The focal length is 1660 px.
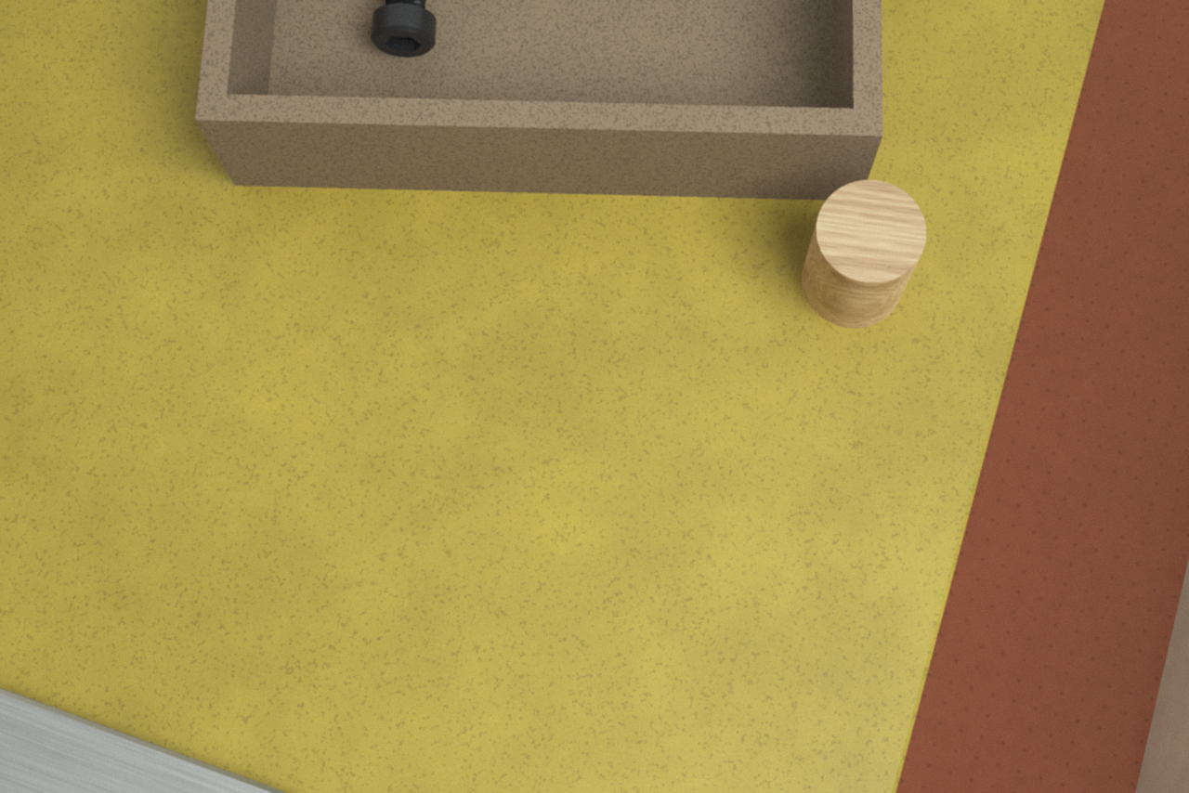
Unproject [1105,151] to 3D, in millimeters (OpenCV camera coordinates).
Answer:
(554, -265, 1799)

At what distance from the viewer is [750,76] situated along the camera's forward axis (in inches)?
31.72

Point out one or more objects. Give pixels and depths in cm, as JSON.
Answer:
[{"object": "cylinder", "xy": [862, 253], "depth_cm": 71.6}]

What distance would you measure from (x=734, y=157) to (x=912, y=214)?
0.09 m

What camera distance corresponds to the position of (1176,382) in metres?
1.73

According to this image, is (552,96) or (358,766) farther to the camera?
(552,96)

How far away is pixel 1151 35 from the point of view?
183.3 cm

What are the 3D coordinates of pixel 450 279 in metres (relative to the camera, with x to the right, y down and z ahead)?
(-0.068, -0.056, 0.785)

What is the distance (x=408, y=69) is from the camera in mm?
811

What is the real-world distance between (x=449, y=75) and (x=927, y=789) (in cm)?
105.9

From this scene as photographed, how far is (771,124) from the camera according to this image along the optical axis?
0.72 m

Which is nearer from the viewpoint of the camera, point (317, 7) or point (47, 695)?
point (47, 695)

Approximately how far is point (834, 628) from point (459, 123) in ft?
0.91

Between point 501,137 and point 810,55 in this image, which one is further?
point 810,55

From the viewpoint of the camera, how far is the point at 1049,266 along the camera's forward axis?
1.77 metres

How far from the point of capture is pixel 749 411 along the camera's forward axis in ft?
2.51

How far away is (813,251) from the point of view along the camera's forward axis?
2.407ft

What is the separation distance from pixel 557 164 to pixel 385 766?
28.1cm
